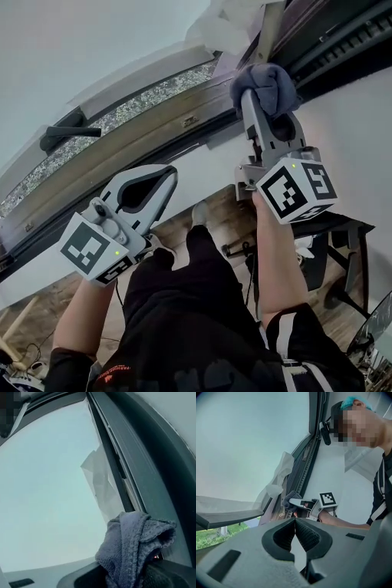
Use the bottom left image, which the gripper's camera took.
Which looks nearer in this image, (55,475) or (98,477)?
(98,477)

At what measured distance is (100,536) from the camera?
241 mm

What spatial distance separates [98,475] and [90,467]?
73 millimetres

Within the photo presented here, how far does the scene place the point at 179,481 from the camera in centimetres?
6.9

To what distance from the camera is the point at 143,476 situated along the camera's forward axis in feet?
0.311

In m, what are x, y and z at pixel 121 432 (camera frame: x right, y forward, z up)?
(0.028, 0.126, 0.082)

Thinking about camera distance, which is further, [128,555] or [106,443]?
[106,443]

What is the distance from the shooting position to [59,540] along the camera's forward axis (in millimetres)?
267

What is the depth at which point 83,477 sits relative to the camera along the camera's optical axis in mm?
296

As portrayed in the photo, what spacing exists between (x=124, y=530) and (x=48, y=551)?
0.317 meters

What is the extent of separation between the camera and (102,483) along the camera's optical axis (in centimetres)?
20.4

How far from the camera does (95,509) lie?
10.34 inches

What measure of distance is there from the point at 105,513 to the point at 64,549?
0.181 metres

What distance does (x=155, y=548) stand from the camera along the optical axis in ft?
0.165

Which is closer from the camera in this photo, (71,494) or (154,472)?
(154,472)

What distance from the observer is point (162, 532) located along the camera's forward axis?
5.6 cm

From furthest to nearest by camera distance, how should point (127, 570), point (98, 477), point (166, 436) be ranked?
point (98, 477), point (166, 436), point (127, 570)

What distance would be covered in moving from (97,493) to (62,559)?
0.793ft

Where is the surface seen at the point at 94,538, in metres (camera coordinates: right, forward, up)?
(-0.015, 0.245, -0.135)

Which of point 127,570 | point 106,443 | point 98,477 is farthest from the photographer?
point 106,443

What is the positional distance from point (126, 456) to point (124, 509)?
0.122 m

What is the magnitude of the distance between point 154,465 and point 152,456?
0.039ft

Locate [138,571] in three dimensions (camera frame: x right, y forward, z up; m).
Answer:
(0.029, 0.052, -0.065)
